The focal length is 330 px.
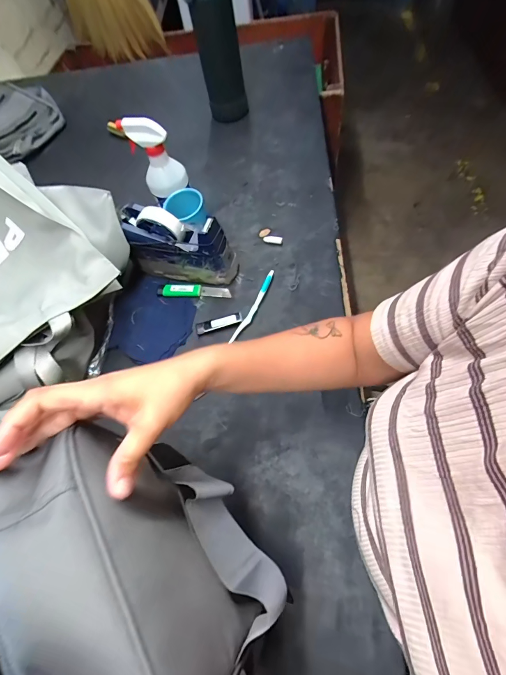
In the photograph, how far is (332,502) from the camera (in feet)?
1.399

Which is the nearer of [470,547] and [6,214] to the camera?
[470,547]

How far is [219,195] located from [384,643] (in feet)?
2.478

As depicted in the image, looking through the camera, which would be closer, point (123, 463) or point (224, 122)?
point (123, 463)

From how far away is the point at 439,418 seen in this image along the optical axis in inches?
8.89

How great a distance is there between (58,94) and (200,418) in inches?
39.03

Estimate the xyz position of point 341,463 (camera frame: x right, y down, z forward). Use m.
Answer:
(0.121, 0.171, 0.447)

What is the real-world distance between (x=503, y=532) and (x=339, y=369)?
18.9 centimetres

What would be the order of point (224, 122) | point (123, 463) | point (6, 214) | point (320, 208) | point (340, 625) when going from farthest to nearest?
point (224, 122)
point (320, 208)
point (6, 214)
point (340, 625)
point (123, 463)

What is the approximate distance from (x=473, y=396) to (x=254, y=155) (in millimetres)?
714

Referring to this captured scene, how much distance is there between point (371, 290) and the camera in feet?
4.817

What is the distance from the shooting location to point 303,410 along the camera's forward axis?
47.8 centimetres

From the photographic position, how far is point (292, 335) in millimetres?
341

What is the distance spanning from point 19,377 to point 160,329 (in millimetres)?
213

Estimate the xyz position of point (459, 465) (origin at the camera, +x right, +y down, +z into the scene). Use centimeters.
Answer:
(13.2, 8.2, 20.9)

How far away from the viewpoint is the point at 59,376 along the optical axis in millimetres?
462

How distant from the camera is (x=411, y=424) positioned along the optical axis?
24.4cm

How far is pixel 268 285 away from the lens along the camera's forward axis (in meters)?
0.582

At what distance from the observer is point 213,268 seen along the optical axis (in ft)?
1.870

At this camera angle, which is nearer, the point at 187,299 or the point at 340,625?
the point at 340,625

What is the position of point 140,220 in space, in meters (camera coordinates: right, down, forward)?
(-0.187, -0.193, 0.544)

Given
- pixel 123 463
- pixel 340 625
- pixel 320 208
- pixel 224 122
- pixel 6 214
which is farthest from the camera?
pixel 224 122

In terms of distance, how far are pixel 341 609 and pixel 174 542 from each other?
235 mm
